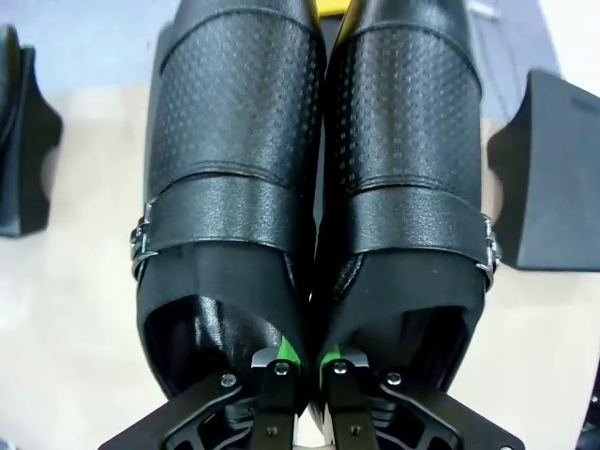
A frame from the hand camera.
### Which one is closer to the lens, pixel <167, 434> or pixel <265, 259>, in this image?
Pixel <167, 434> is in front.

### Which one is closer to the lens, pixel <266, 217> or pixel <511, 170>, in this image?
Pixel <266, 217> is in front.

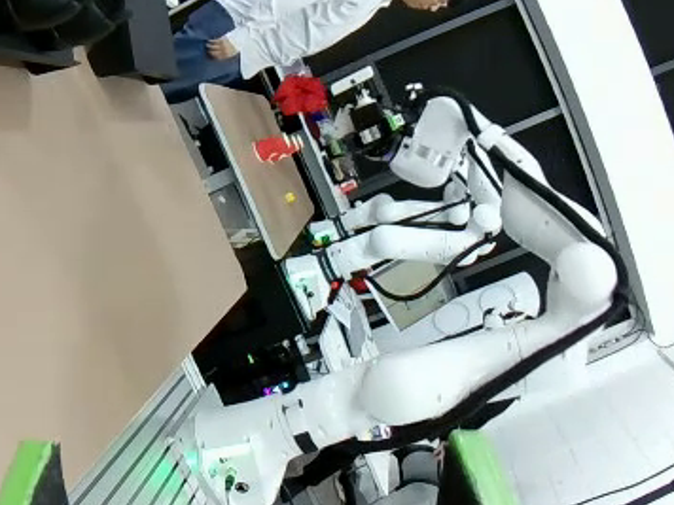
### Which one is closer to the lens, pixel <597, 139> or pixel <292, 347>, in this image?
Pixel <292, 347> is in front.

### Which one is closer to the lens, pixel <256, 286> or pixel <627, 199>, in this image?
Pixel <256, 286> is in front.

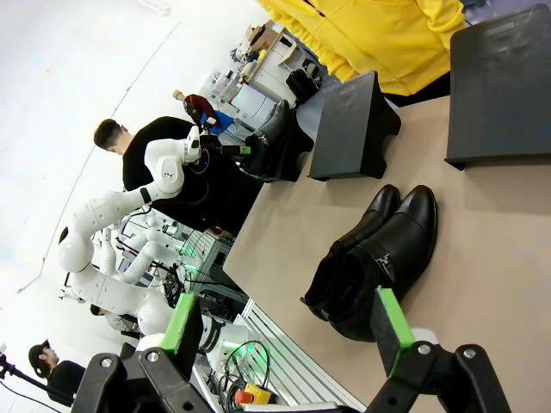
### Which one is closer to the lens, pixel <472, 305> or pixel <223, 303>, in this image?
Pixel <472, 305> is in front.

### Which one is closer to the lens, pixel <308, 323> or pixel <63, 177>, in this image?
Pixel <308, 323> is in front.

